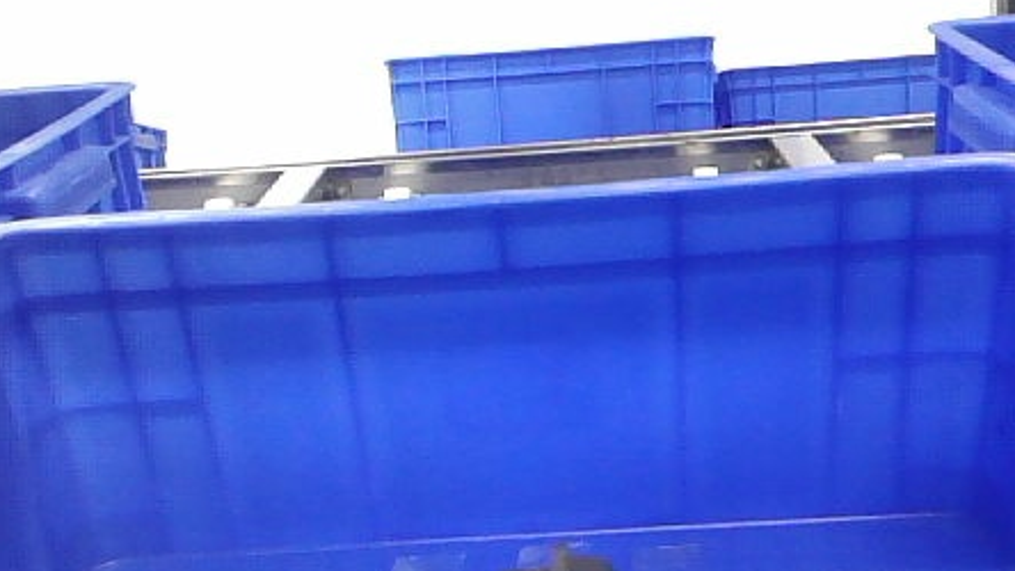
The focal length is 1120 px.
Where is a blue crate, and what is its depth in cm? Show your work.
Position in the image: (643, 87)
Endpoints: (394, 106), (713, 82)
Size in the image = sqrt((713 - 394)^2 + (106 - 82)^2) = 320 px
Real size: about 42.8 cm
Distance = focal length * real size / size in the image = 1120 * 42.8 / 320 = 149.8 cm
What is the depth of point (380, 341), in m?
0.467
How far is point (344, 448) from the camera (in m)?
0.488
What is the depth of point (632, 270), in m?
0.453
